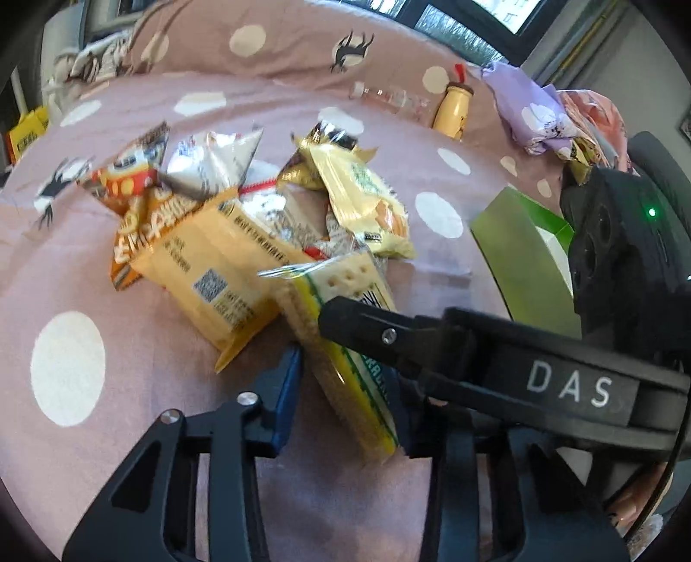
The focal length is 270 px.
Prompt: Pixel (470, 211) is it farther from camera than pixel (526, 118)?
Response: no

Prompt: How far is pixel (220, 298) from me, looking through this camera in m? Tell me briefly.
Response: Roughly 0.118 m.

Prompt: Report the depth value at the yellow bottle. (in m) Tell me briefly.
Response: 0.449 m or so.

Prompt: At which pixel can you see a long soda cracker pack, and how far away, in m?
Response: (346, 346), 0.093 m

Prompt: Which is nearer to the camera, would you say: pixel (535, 142) or the green box? Answer in a sentence.
Response: That's the green box.

